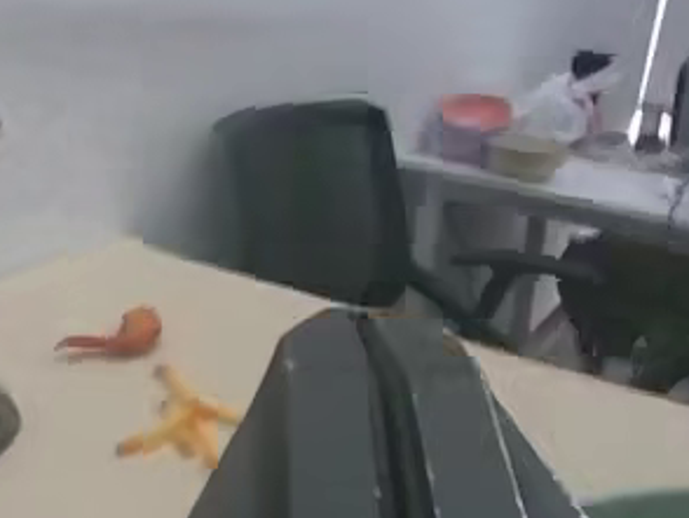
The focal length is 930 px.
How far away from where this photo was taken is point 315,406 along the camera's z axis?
74 mm

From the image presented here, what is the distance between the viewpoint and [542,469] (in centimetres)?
7.3

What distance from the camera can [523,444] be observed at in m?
0.075

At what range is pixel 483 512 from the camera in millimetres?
66

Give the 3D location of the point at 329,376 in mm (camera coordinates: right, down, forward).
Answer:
(-1, 10, 78)

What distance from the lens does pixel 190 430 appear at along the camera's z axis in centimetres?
55.9

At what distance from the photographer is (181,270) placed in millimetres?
892

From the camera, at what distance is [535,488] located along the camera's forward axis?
0.070m

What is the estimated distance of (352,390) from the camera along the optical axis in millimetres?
76

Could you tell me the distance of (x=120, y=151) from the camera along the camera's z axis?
34.00 inches
